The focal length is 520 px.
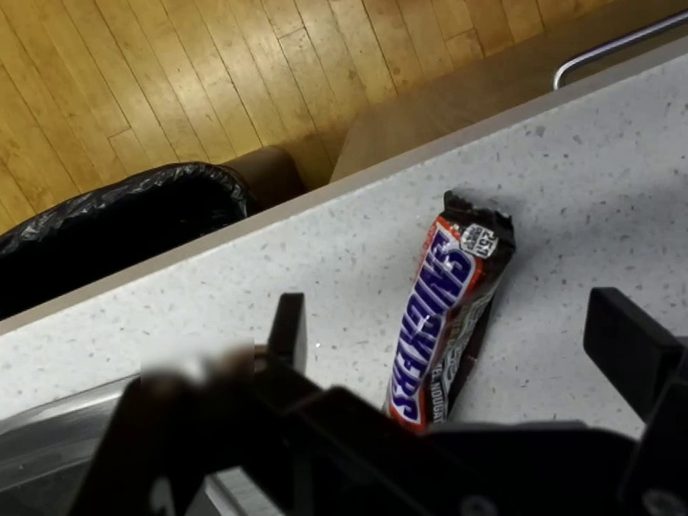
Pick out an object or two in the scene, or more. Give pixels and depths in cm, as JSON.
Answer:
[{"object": "plank floor", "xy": [171, 79], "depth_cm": 104.9}, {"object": "black-lined bin", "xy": [92, 199], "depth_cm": 60.0}]

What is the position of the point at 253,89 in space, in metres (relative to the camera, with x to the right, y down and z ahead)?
(-0.182, -0.339, 1.048)

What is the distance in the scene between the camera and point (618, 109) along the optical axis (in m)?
0.20

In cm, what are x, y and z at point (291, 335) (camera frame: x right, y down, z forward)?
(-1.3, 1.9, 13.1)

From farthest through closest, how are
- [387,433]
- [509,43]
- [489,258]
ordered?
[509,43]
[489,258]
[387,433]

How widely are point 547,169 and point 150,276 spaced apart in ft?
0.57

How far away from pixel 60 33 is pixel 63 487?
1.02m

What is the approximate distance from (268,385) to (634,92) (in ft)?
0.57

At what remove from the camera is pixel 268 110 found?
3.484 feet

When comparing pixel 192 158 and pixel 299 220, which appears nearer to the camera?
pixel 299 220

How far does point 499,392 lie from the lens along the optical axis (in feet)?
0.80

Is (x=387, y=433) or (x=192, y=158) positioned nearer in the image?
(x=387, y=433)

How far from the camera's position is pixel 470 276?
7.57 inches

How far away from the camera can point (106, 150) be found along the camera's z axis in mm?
1110

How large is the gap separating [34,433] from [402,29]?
0.94 metres

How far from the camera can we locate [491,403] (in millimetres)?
245

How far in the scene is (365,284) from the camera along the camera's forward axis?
0.23 metres

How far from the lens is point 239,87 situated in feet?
3.44
